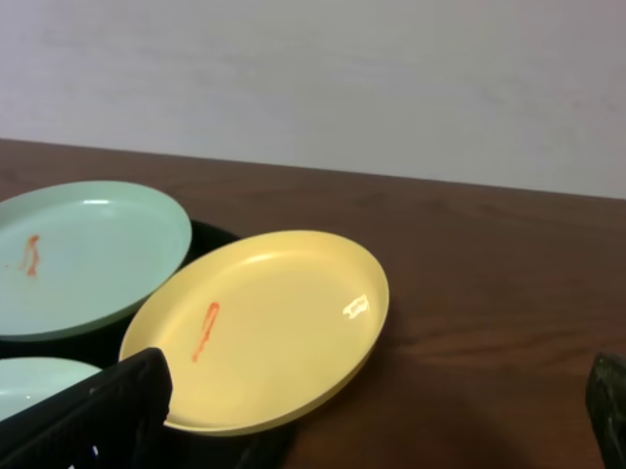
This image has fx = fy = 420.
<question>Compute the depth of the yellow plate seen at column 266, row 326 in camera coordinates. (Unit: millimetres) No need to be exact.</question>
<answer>318 mm.</answer>
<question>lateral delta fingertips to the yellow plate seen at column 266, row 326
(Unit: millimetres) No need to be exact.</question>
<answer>Left 81 mm.</answer>
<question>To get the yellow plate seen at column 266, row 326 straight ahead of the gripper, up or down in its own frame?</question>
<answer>Down.</answer>
